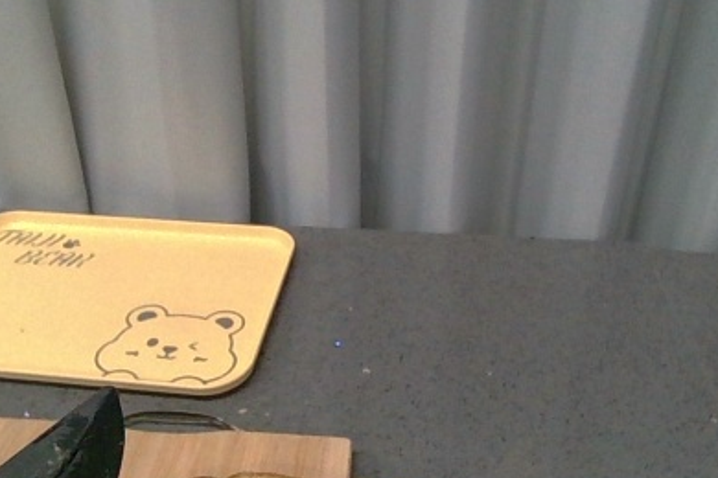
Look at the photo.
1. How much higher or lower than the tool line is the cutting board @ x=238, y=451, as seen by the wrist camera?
0.270 m down
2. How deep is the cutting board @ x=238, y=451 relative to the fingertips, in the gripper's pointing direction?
0.252 m
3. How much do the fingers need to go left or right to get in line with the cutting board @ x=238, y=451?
0.077 m to the left
